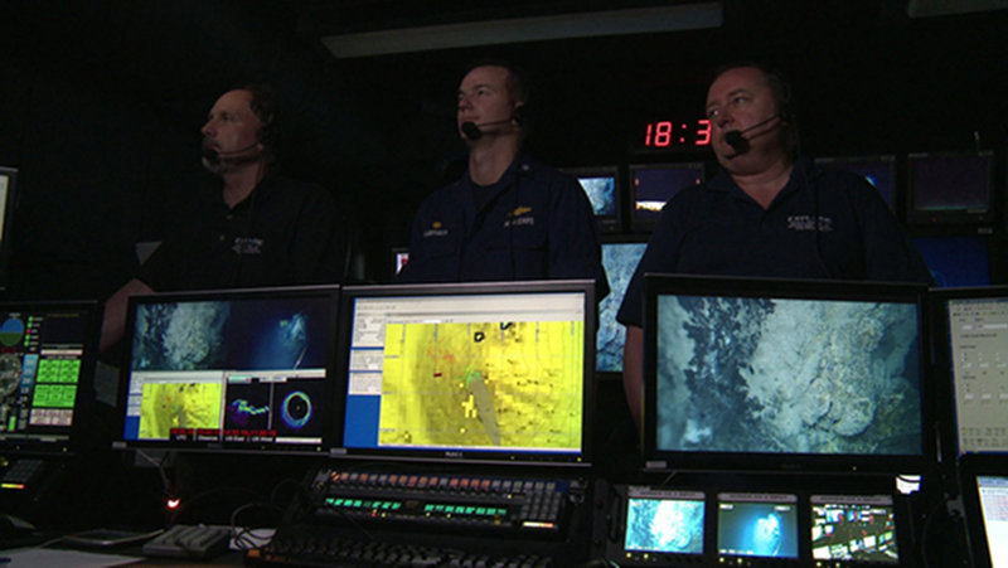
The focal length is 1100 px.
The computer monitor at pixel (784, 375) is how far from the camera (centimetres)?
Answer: 194
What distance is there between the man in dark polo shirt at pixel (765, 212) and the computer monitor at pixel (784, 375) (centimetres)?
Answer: 73
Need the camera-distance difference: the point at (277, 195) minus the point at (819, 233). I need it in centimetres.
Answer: 46
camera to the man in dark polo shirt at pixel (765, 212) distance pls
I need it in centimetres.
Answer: 259
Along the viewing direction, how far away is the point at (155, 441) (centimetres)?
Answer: 228
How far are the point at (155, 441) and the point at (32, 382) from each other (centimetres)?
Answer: 37
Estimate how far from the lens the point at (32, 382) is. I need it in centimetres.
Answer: 243
